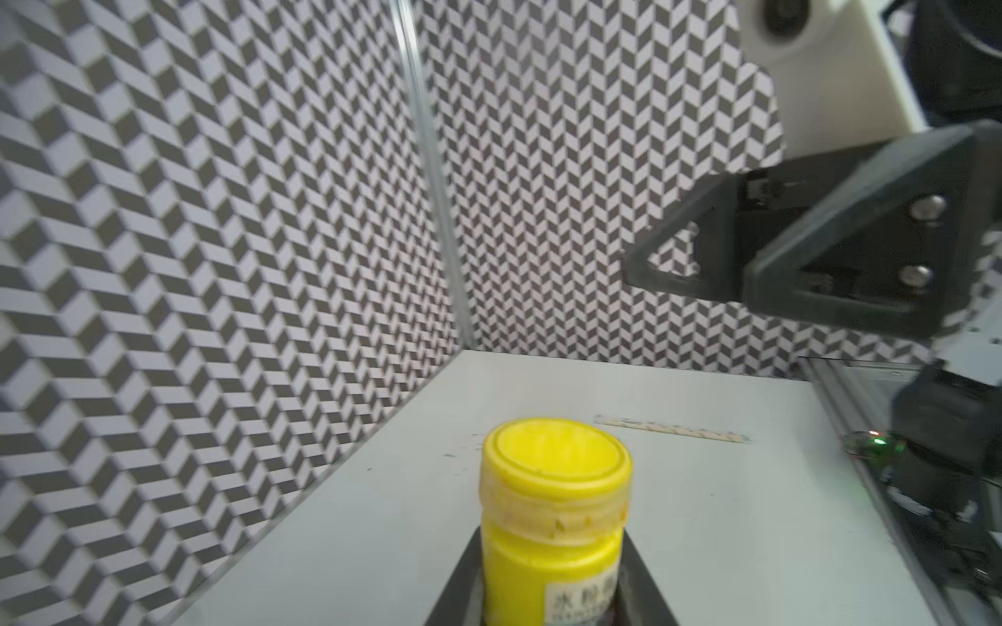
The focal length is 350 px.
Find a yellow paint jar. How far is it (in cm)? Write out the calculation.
Position in the image: (555, 468)
Opposite edges: (481, 522), (625, 522)
Size in pixels = 625 - 481 = 144 px
Actual size ≈ 3.1 cm
Distance from the camera = focal length × actual size / size in pixels = 350 × 3.1 / 144 = 7.5 cm
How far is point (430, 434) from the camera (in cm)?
58.3
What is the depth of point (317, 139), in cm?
49.2
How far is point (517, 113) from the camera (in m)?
0.640
